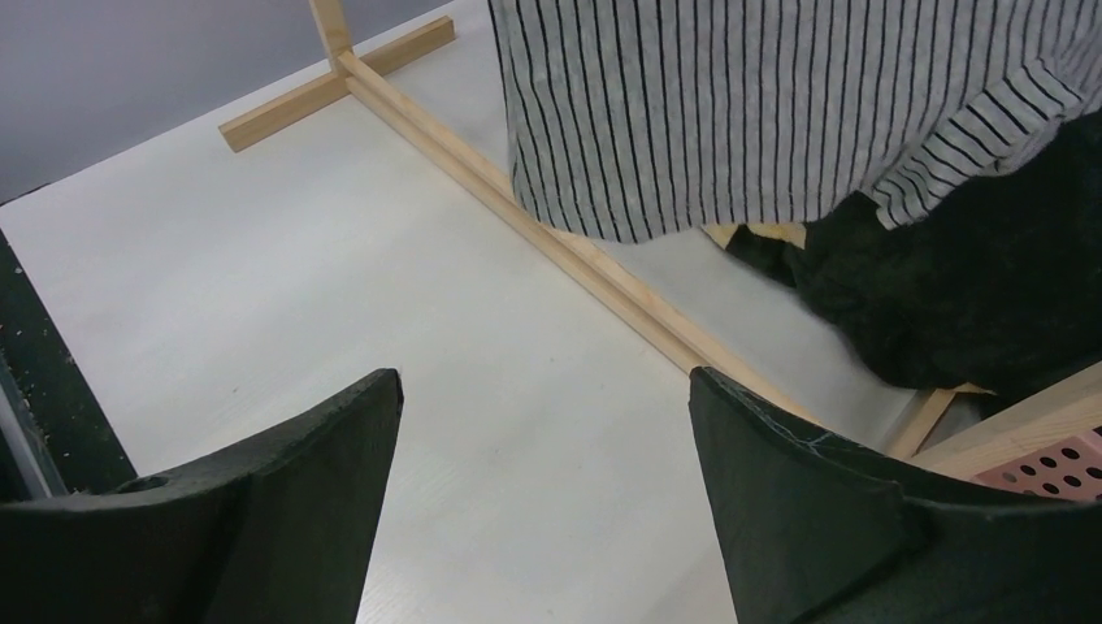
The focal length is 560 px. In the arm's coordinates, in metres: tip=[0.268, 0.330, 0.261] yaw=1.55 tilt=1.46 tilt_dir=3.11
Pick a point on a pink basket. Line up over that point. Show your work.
Pink basket: at (1058, 473)
Where the gripper would land: (530, 551)
Offset right in the image ≈ 0.322 m
Offset up in the image ≈ 0.036 m
Image right, in the arm's axes = (cos(yaw), sin(yaw)) = (cos(1.55), sin(1.55)) = (0.021, 1.000)
Image up, in the arm's axes = (-sin(yaw), cos(yaw)) = (-1.000, 0.021)
Move = offset right * image right + offset up * image up = 0.322 * (0.021, 1.000) + 0.036 * (-1.000, 0.021) = (-0.029, 0.323) m
Target = tip + move = (0.268, 0.330) + (-0.029, 0.323) = (0.239, 0.653) m
Distance to move = sqrt((-0.029)^2 + 0.323^2) = 0.324 m
Lined up before moving (within 0.02 m)? 0.324 >= 0.02, so no
